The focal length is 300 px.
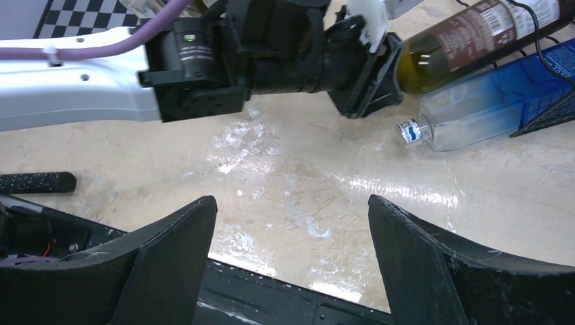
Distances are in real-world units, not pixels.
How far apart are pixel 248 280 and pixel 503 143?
15.71 inches

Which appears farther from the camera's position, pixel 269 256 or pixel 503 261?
pixel 269 256

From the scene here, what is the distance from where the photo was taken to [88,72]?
21.4cm

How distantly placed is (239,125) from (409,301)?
0.427 meters

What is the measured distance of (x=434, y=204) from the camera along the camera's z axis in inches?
15.41

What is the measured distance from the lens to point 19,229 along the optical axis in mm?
476

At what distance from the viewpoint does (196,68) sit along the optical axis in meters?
0.232

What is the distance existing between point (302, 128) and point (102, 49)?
0.962ft

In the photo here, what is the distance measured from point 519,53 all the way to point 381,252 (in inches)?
16.97

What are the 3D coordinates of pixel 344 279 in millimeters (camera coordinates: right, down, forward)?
(70, 154, 400)

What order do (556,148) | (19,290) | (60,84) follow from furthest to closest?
(556,148), (60,84), (19,290)

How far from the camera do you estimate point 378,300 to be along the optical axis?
385mm

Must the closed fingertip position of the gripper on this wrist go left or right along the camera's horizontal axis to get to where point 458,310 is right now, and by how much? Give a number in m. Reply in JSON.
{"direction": "right", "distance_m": 0.041}

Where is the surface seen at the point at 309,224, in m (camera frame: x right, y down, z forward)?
(0.024, 0.084, 0.427)

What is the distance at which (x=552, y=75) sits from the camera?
31.5cm

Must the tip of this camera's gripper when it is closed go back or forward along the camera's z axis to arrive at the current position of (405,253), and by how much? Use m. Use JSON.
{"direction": "back", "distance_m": 0.047}

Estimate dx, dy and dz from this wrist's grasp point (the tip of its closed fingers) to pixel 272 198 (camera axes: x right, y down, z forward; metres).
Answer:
(-0.030, 0.023, 0.300)

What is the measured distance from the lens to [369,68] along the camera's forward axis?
28.7cm

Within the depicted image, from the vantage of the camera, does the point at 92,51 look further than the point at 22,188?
No

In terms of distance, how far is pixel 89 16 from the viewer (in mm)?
602

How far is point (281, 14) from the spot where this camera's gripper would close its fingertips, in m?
0.150

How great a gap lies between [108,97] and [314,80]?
176 millimetres

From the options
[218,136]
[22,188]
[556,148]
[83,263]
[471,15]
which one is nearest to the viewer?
[83,263]

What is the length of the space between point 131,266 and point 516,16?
16.52 inches

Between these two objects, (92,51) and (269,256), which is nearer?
(92,51)

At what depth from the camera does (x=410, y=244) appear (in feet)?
0.319

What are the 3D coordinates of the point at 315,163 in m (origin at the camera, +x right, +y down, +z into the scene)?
(0.034, -0.005, 0.443)
